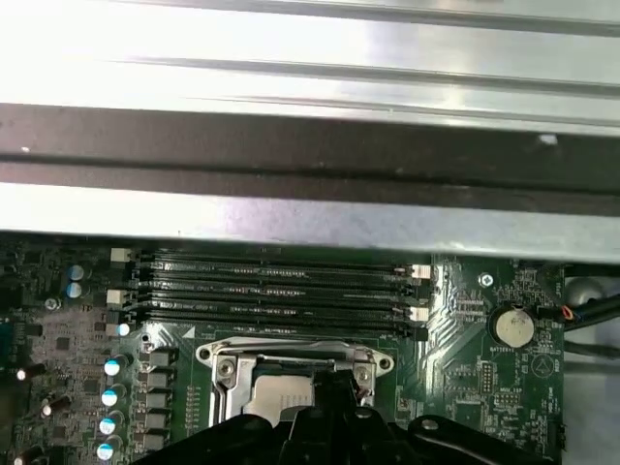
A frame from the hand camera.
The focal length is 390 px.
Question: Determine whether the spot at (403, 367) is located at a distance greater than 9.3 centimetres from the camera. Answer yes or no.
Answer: Yes

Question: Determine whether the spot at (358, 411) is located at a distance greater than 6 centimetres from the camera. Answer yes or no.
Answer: Yes

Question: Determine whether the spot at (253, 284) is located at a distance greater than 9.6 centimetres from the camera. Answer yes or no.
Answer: Yes

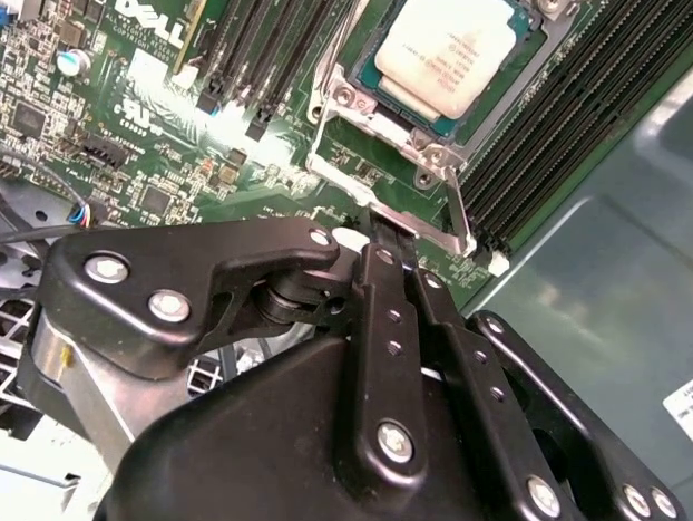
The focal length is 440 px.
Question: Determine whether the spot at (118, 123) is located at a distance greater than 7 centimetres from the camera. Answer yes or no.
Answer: Yes

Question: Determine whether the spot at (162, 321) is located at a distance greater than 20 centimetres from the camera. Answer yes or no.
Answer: No

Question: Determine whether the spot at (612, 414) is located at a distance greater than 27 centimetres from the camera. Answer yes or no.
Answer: No

